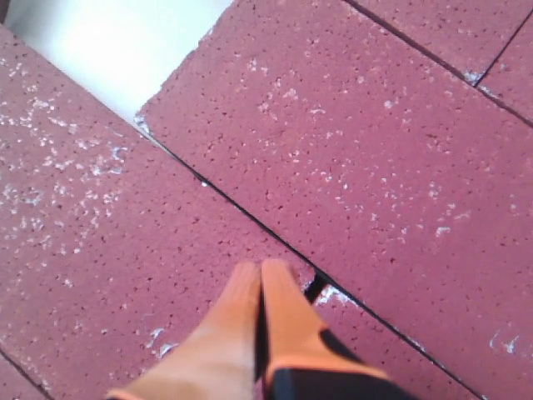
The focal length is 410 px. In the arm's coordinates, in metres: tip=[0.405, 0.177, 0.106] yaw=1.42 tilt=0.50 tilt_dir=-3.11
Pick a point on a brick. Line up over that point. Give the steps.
Brick: pixel (380, 164)
Going straight down, the gripper lands at: (277, 271)
Gap right in the image ≈ 0.050 m
Gap up in the image ≈ 0.053 m
Image right, in the arm's axes = (cos(yaw), sin(yaw)) = (cos(1.42), sin(1.42)) = (0.150, 0.989)
Image up, in the arm's axes = (-sin(yaw), cos(yaw)) = (-0.989, 0.150)
Move = gap right × image right + gap up × image up = 0.050 × (0.150, 0.989) + 0.053 × (-0.989, 0.150) = (-0.045, 0.057) m
Target = tip + move = (0.405, 0.177) + (-0.045, 0.057) = (0.360, 0.234) m
Distance to move = √((-0.045)² + 0.057²) = 0.073 m
Already lined up (within 0.02 m)? 0.073 ≥ 0.02, so no
